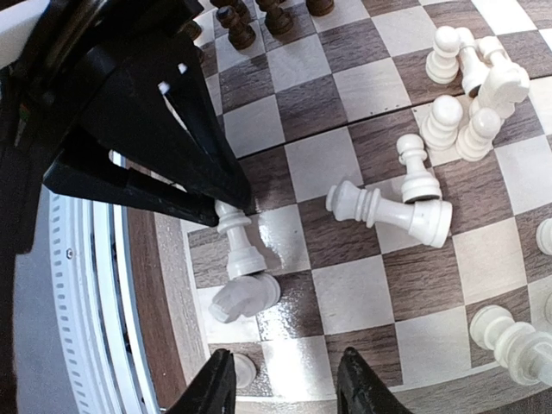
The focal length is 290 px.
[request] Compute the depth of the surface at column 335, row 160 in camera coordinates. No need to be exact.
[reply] 5in
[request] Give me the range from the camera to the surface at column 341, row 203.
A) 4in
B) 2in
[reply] A) 4in
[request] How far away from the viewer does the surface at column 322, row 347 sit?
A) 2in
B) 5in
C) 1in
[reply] B) 5in
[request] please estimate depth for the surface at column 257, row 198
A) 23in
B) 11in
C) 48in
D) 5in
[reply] D) 5in
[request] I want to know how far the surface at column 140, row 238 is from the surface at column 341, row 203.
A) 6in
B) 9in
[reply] A) 6in
